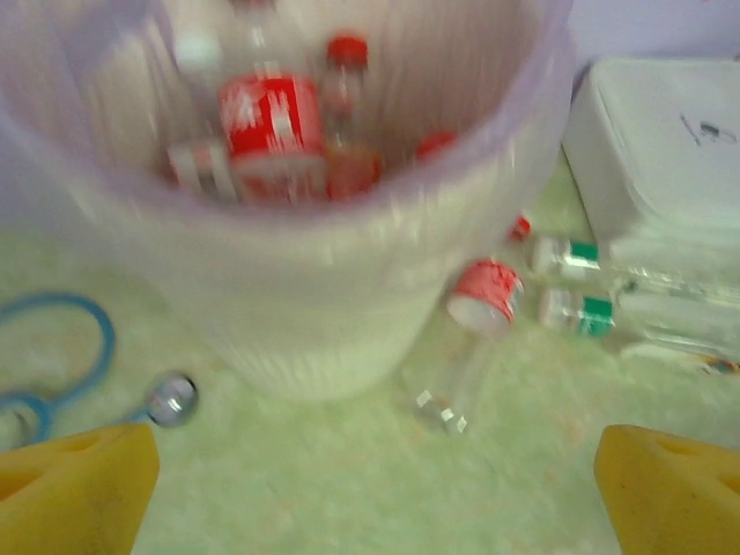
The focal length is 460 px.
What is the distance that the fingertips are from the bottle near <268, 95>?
Estimated at 22.0 cm.
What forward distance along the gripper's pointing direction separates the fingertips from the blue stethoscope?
About 22.7 cm along the axis.
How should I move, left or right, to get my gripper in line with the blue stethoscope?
Easy: left.
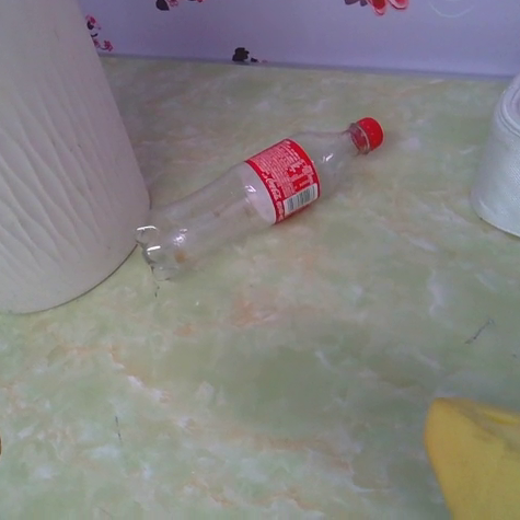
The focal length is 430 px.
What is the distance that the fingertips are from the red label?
Estimated at 29.5 cm.
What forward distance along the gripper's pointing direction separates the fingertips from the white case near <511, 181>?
About 22.5 cm along the axis.
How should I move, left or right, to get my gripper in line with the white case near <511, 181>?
Easy: right.
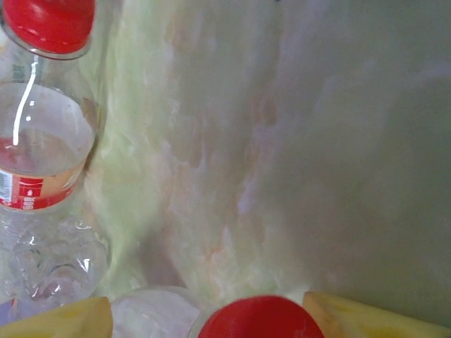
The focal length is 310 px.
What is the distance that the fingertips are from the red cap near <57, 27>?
Estimated at 10.6 cm.
